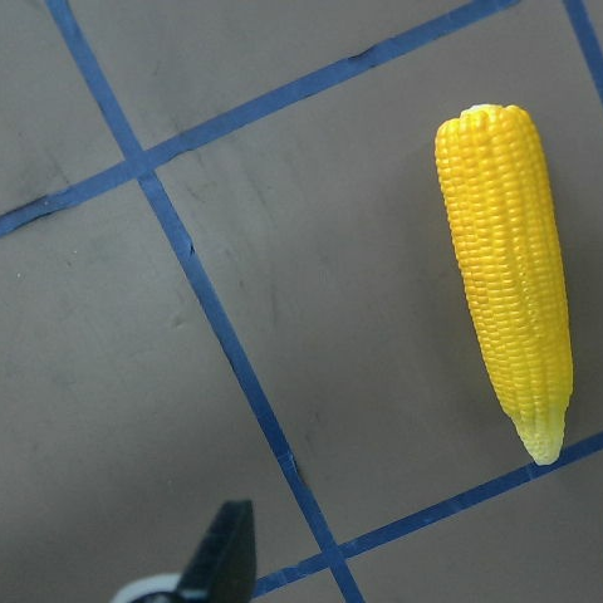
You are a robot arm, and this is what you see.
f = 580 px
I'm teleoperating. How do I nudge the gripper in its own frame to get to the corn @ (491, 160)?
0.038 metres to the right; 0.111 metres up; 0.115 metres forward

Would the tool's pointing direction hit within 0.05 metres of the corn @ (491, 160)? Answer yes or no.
no

